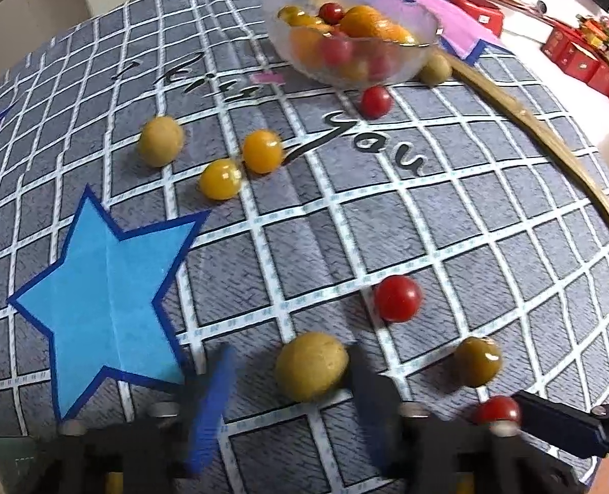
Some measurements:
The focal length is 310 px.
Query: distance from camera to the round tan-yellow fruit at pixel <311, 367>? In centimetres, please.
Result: 10.1 centimetres.
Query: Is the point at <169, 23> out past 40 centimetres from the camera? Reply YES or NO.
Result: NO.
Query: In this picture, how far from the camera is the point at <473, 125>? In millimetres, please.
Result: 188 millimetres.
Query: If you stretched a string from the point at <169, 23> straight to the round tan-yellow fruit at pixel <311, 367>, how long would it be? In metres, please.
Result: 0.339 metres.
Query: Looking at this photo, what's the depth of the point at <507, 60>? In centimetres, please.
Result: 23.3 centimetres.
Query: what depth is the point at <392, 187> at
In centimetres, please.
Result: 15.9 centimetres.
